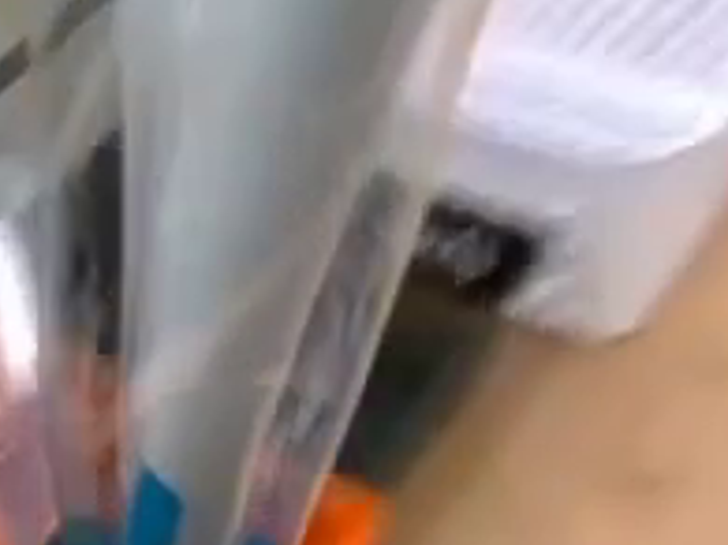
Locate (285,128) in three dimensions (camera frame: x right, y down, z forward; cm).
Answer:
(-0.5, -0.9, 7.8)

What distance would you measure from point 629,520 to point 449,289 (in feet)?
0.29

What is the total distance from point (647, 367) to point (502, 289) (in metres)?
0.06

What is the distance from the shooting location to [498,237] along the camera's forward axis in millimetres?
376

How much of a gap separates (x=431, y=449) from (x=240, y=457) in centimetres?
30.2

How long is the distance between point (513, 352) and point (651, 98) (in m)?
0.13

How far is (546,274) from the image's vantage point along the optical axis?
0.39 meters

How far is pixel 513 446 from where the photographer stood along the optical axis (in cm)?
38.5

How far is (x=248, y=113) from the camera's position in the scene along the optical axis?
0.08 metres

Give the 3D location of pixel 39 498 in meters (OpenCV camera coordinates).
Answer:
(-0.088, 0.062, 0.319)

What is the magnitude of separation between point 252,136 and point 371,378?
0.33 m

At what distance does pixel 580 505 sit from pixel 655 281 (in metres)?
0.07

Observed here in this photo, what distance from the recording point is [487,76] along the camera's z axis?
1.674ft

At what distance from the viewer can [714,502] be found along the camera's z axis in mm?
370

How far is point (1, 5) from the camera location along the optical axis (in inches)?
85.18

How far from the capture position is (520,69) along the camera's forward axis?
510 mm

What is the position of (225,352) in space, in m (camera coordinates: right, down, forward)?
(-0.009, 0.005, 0.083)

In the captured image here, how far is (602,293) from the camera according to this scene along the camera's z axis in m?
0.39
